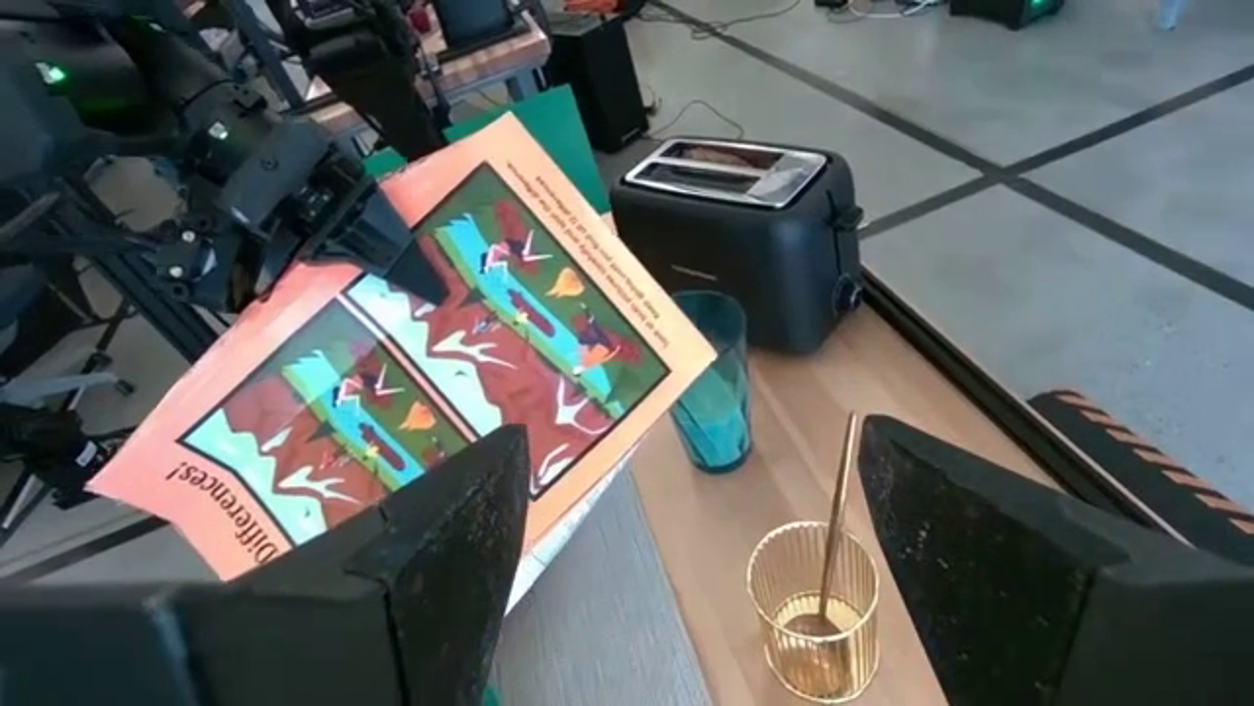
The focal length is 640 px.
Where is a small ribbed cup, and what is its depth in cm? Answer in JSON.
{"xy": [825, 665], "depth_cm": 41.4}
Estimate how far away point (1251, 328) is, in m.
1.49
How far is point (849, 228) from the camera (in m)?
0.61
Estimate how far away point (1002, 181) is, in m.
2.18
